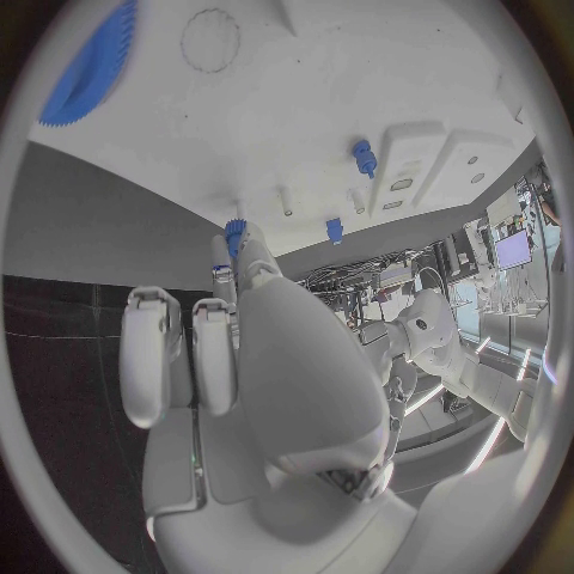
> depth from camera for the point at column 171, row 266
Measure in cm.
Roughly 24.1 cm from the viewpoint.
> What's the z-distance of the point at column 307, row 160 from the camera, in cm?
10.3 cm.
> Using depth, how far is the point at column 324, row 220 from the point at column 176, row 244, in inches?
They're about 7.6 in apart.
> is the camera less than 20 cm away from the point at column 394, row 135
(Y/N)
Y
